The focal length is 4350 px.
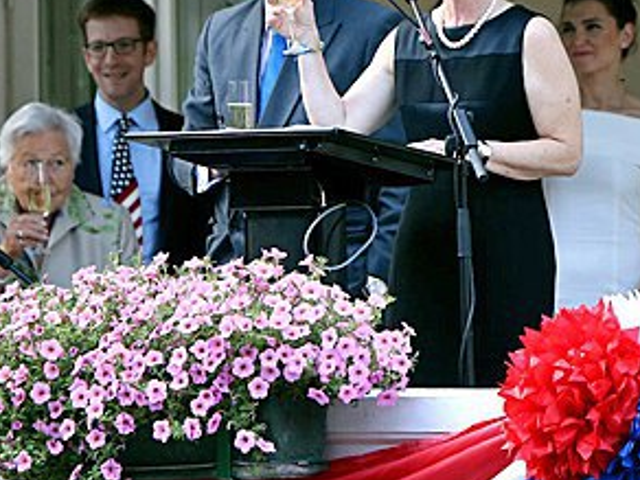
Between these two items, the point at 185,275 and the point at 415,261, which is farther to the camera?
the point at 415,261

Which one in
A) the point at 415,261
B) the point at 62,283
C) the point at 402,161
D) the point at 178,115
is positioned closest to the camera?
the point at 402,161

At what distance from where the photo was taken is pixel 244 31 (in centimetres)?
942

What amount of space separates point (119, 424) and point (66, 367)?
16 cm

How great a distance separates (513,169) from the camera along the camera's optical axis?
27.5 ft

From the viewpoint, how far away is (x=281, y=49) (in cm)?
921

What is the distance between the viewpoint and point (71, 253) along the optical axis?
37.4ft

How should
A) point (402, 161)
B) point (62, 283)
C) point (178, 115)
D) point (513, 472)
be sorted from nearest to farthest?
point (513, 472) → point (402, 161) → point (62, 283) → point (178, 115)

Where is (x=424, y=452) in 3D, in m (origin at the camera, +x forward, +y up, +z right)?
(6.28, -0.31, 0.15)

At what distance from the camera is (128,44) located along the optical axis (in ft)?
40.0

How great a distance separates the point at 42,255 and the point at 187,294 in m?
5.00

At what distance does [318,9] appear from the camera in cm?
938

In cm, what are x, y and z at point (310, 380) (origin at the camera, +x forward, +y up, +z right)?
(613, -20, -1)

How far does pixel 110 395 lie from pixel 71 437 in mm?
112

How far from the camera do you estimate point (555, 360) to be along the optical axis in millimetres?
5860

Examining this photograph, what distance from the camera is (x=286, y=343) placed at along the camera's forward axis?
6109 millimetres

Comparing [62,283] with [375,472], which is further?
[62,283]

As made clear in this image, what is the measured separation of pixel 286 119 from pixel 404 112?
38 cm

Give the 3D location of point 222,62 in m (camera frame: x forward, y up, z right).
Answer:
(9.47, 0.39, -0.21)

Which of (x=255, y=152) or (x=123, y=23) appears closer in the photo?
(x=255, y=152)

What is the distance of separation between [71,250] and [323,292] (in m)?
5.17

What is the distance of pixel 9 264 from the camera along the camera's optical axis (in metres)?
8.20

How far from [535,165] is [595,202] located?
10.6 ft
